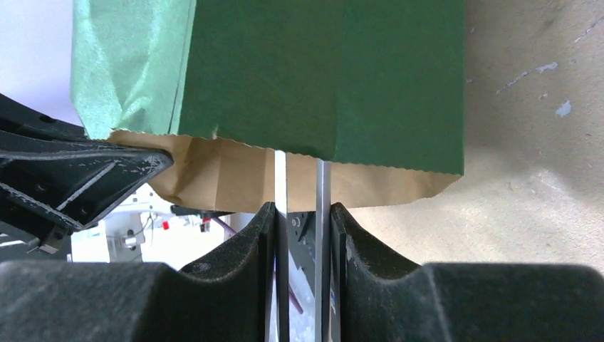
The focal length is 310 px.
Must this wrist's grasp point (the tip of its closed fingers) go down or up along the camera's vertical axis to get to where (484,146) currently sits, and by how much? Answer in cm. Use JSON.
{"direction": "up", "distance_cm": 3.3}

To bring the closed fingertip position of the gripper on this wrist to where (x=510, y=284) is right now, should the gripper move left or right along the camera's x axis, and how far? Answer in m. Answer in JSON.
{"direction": "right", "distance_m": 0.024}

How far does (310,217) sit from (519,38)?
29.2 centimetres

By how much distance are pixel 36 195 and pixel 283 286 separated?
184 millimetres

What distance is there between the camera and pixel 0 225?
0.189 meters

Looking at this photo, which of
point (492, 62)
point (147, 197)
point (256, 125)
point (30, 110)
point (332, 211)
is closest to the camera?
point (256, 125)

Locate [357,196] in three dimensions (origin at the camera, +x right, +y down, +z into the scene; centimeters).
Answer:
(3.4, 1.5, 21.5)

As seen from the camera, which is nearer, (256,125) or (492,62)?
(256,125)

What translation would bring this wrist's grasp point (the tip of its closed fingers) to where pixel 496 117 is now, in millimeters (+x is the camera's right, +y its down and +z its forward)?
(107, -48, 20)

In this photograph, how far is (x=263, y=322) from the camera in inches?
3.38

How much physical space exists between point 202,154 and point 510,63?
0.679ft

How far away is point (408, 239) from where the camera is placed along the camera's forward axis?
24.7cm

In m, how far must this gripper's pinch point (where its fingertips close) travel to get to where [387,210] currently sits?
0.137

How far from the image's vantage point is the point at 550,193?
5.90 inches

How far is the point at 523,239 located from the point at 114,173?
257 millimetres

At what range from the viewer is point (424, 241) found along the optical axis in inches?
9.13

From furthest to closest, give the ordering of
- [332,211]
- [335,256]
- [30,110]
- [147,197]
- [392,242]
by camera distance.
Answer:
[147,197] > [392,242] > [30,110] > [332,211] > [335,256]

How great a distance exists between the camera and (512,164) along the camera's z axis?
6.50 inches

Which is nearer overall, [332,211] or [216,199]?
[332,211]

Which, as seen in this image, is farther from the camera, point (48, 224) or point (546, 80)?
point (48, 224)

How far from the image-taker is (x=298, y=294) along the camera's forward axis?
460 mm

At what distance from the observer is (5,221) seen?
0.189 metres

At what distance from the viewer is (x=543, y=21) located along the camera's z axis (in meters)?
0.143

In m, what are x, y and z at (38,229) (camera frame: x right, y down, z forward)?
(-0.179, 0.036, 0.202)

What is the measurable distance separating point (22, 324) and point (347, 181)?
0.193 m

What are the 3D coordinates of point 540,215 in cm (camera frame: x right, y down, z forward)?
(11.9, 2.1, 15.6)

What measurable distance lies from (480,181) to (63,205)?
0.271 meters
